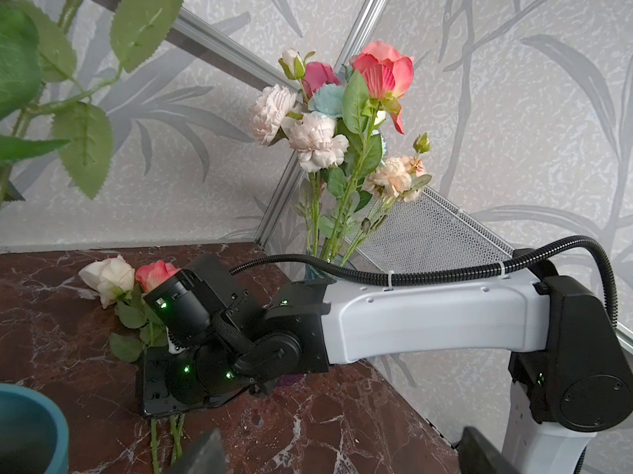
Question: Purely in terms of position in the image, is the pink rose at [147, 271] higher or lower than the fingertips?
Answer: Higher

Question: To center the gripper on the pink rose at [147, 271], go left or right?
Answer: left

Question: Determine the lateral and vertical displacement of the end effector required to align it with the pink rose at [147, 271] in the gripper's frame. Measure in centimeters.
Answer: left: 27.0, down: 12.0

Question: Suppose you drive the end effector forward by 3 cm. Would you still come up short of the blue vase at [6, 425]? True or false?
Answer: True

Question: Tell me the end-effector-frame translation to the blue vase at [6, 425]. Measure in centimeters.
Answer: left: 17.3, down: 5.6, forward: 5.3

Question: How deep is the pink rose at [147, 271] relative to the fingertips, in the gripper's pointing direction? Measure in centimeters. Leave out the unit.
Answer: 33.9

